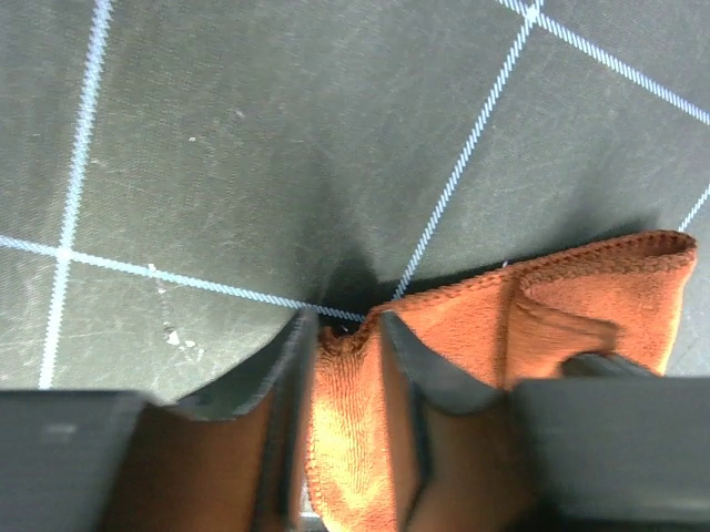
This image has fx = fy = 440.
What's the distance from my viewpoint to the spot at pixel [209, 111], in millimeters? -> 116 millimeters.
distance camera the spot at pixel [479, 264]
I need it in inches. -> 6.2 inches.
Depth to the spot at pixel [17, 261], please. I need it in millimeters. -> 122 millimeters.
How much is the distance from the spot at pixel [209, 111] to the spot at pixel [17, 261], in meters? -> 0.070 meters.
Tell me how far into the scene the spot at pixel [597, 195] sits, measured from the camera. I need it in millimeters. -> 156 millimeters.
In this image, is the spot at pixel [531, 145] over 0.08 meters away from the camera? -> Yes.
